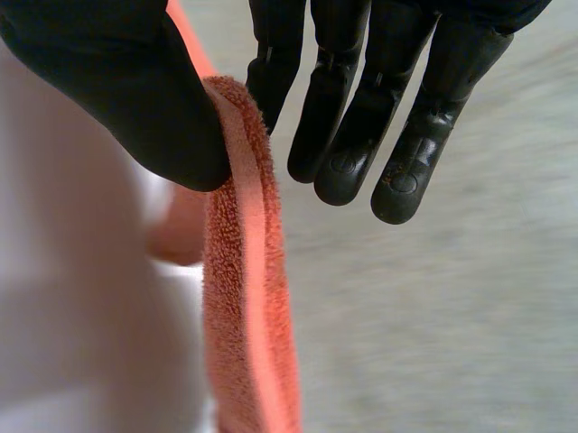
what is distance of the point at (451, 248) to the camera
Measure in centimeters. 57.2 centimeters
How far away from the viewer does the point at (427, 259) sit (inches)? 22.7 inches
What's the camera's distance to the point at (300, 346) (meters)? 0.601 meters
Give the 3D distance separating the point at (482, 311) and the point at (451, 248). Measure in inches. 4.2 inches
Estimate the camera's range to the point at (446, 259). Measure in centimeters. 57.0 centimeters
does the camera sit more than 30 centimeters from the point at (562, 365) yes
